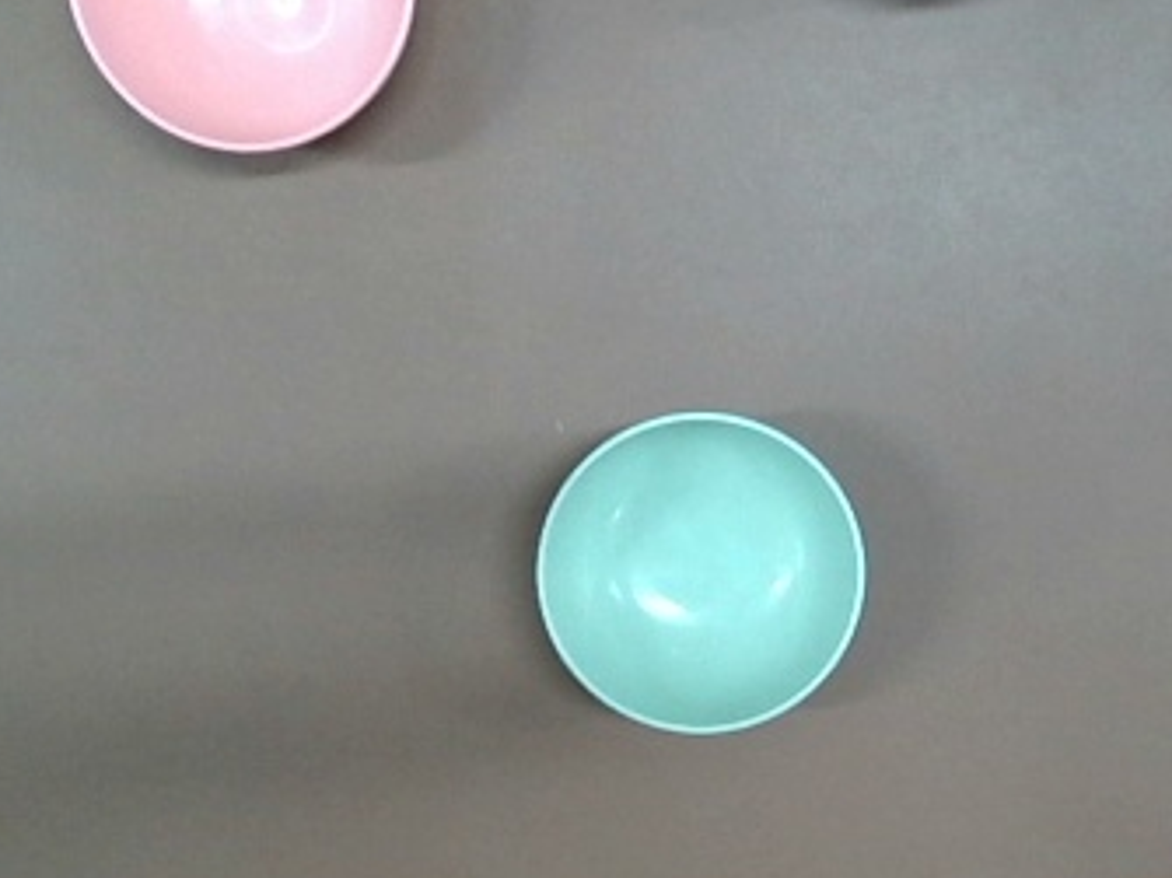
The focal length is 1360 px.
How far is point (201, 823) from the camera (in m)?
0.63
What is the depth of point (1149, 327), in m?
0.60
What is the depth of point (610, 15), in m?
0.57
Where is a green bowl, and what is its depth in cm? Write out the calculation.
Location: (701, 540)
Endpoints: (540, 573), (862, 573)
Apparent size = 862 - 540 = 322 px
Physical size ~ 14.0 cm
Depth = focal length * physical size / apparent size = 1360 * 14.0 / 322 = 59.1 cm
